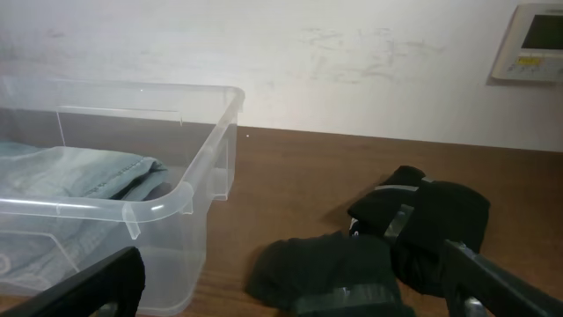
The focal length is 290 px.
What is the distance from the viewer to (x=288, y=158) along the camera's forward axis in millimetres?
513

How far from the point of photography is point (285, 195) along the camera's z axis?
1.372 feet

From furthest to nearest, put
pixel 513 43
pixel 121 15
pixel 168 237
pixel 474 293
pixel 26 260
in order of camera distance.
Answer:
pixel 121 15
pixel 513 43
pixel 26 260
pixel 168 237
pixel 474 293

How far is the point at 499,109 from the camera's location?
55.4cm

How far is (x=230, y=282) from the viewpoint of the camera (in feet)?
0.933

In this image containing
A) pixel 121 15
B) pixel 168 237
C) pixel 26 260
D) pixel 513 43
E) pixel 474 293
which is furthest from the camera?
pixel 121 15

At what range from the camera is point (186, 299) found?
0.257m

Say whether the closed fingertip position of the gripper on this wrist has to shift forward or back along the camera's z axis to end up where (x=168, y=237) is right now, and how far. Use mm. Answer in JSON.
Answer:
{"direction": "forward", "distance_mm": 111}

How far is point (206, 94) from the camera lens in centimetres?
39.3

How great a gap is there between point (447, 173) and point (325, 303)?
38.0 cm

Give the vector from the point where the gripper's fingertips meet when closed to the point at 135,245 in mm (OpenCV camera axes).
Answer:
(-103, 29, 111)

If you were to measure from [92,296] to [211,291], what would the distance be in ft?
0.756

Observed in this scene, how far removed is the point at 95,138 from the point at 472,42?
65.9 centimetres

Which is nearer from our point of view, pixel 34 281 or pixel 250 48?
pixel 34 281

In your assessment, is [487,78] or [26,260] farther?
[487,78]

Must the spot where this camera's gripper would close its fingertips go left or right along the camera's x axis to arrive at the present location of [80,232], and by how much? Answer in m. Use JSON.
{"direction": "left", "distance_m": 0.143}

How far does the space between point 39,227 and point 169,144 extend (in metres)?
0.245

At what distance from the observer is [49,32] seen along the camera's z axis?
583 millimetres

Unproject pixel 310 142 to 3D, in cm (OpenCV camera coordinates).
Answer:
(6.4, -3.0, 57.6)

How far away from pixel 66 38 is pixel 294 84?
1.581 ft

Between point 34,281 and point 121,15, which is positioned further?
point 121,15

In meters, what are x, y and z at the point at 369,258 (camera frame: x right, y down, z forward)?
(0.084, 0.093, 0.263)

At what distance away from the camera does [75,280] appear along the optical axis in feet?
0.215

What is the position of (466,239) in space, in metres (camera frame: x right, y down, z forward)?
(0.198, 0.086, 0.299)

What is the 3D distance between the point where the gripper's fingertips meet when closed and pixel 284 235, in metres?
0.257

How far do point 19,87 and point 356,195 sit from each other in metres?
0.516

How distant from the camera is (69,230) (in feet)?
0.664
